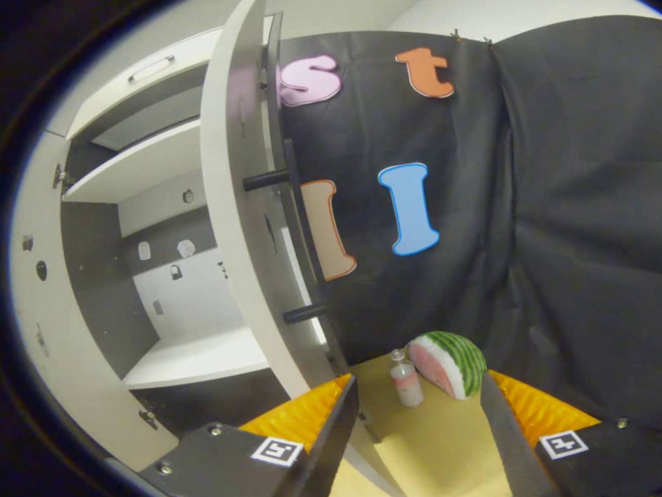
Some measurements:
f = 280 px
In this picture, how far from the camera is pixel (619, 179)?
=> 12.2in or so.
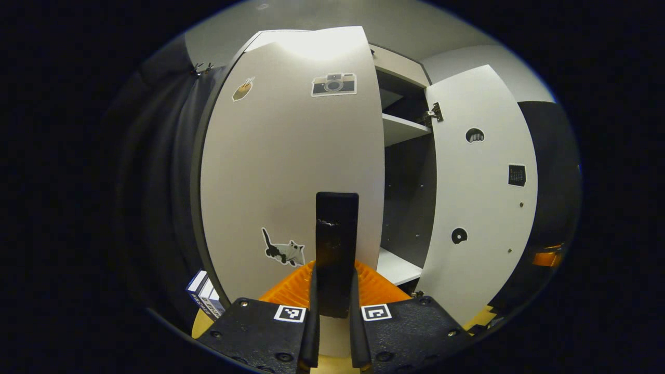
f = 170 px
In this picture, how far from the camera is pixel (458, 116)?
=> 10.0in or so.
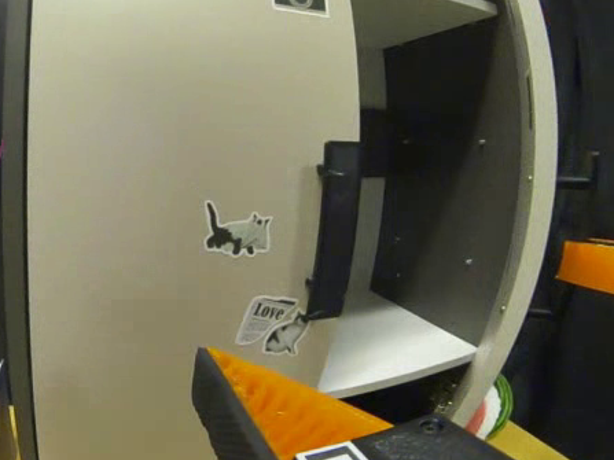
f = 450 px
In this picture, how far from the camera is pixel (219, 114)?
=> 11.5in or so.
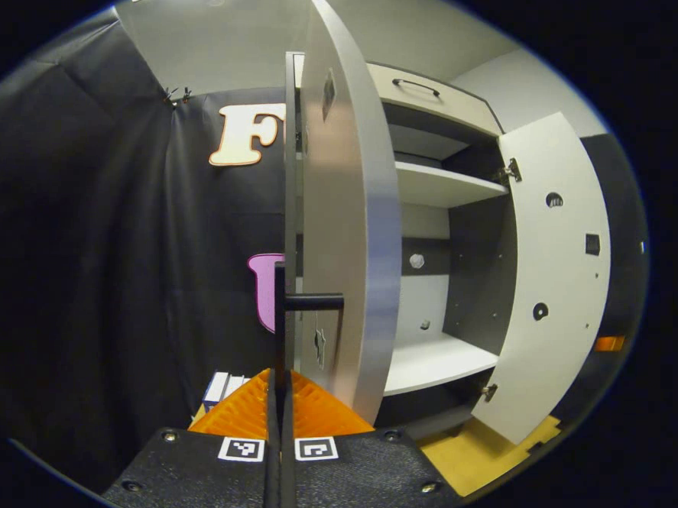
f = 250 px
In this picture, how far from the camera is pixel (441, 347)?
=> 23.2in or so.
